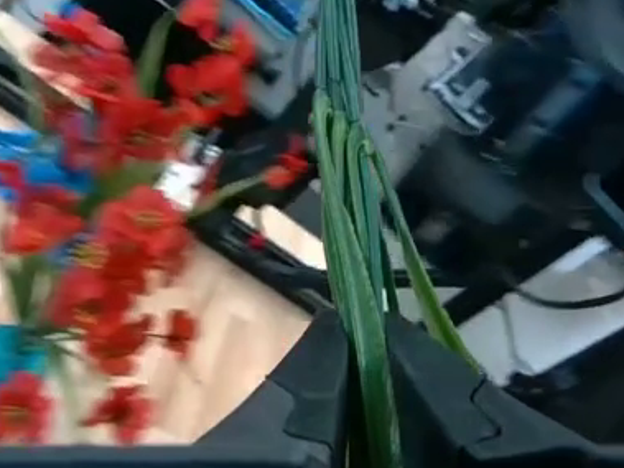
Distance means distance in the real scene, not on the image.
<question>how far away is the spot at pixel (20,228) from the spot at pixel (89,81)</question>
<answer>roughly 7.5 cm</answer>
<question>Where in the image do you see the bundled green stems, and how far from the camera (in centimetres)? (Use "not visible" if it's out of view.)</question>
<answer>(361,371), 8.7 cm</answer>
